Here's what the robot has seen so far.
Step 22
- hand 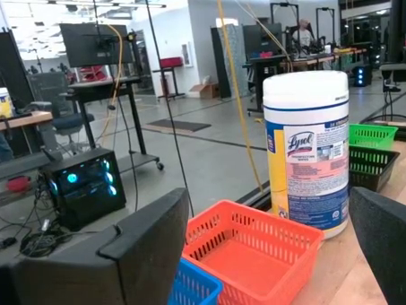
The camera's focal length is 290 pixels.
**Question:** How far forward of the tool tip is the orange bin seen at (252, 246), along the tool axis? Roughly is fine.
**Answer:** Approx. 22 cm

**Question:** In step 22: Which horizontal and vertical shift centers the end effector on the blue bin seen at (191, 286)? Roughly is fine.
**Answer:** Left by 6 cm, down by 16 cm

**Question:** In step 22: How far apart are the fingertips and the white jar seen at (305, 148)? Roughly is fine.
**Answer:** Approx. 24 cm

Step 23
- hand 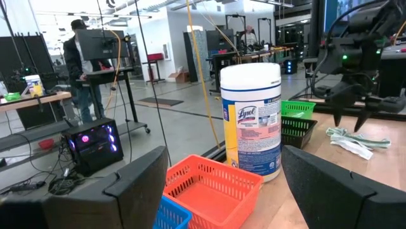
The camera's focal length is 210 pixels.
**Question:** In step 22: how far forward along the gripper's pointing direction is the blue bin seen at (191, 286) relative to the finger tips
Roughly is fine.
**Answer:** Approx. 12 cm

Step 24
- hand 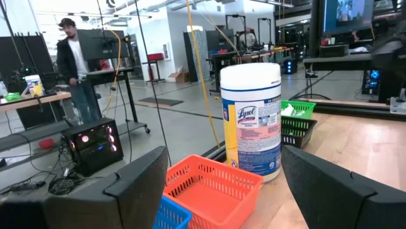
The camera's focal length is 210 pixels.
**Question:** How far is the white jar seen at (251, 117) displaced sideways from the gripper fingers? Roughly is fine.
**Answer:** Right by 7 cm

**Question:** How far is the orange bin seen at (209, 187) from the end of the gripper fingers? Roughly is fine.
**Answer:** Approx. 30 cm

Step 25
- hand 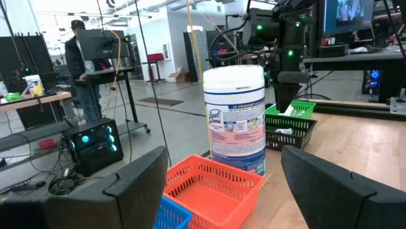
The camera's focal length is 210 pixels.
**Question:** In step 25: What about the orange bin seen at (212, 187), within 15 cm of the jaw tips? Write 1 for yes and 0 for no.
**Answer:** 0

